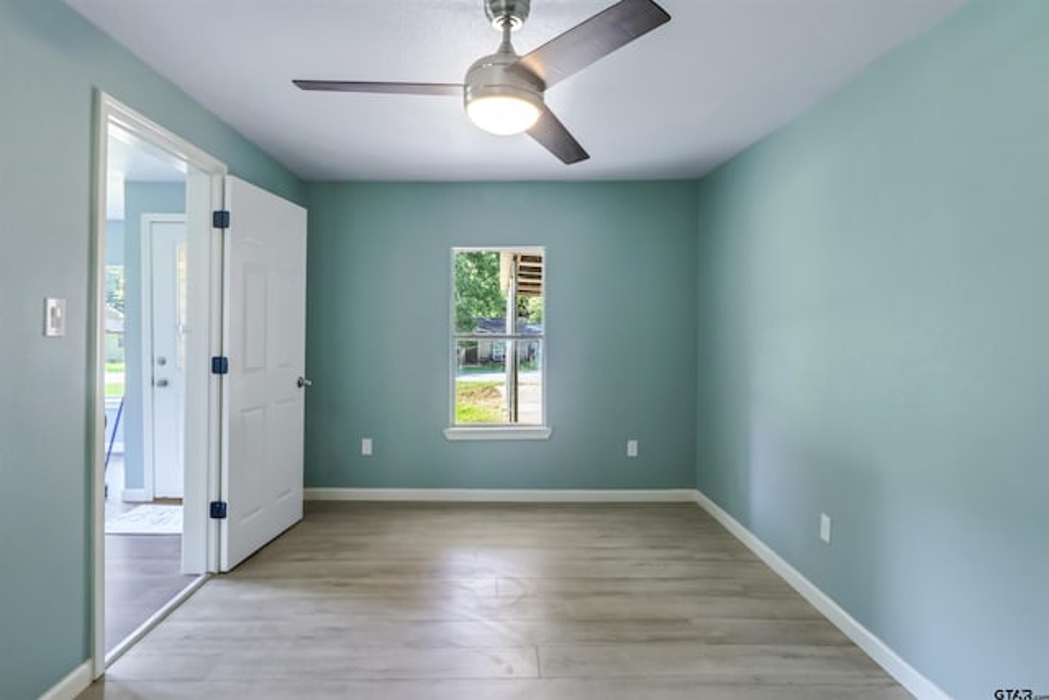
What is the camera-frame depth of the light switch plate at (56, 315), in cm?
178.0
